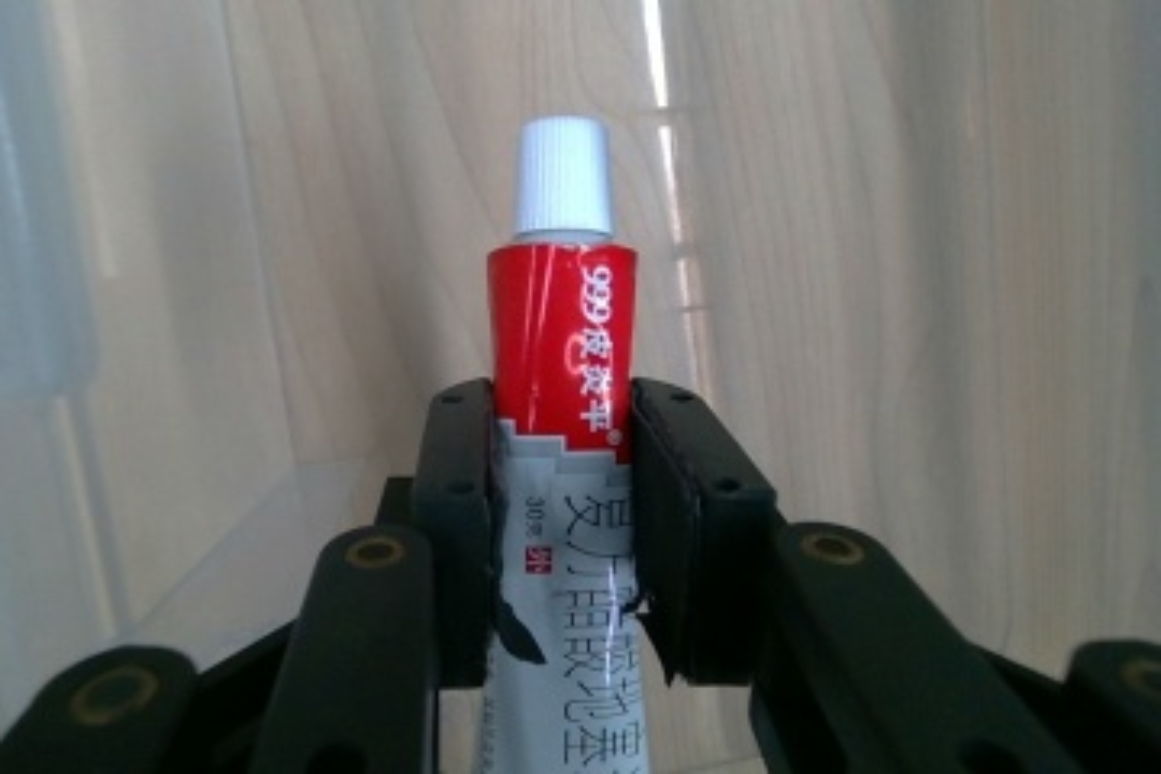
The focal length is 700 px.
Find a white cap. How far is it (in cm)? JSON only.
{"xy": [562, 149], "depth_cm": 9.3}
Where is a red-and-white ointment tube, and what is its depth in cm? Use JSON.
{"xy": [562, 688], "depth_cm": 8.7}
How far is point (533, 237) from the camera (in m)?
0.093
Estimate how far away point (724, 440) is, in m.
0.084
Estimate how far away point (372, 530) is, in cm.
7.3
